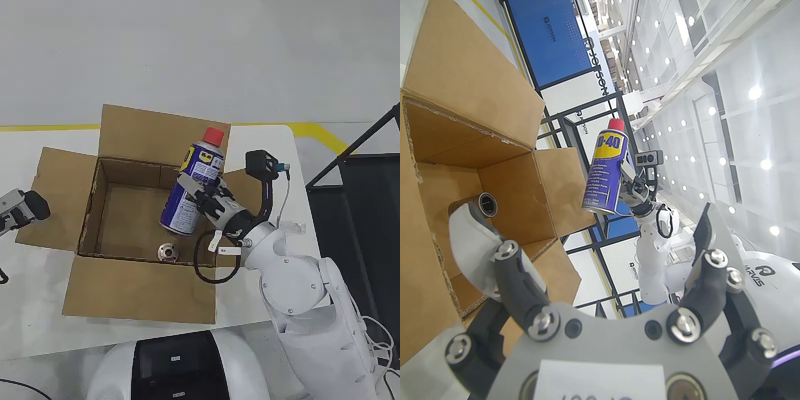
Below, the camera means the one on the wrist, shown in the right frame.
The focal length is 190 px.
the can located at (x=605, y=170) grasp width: 0.056 m
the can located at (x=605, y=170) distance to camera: 0.345 m
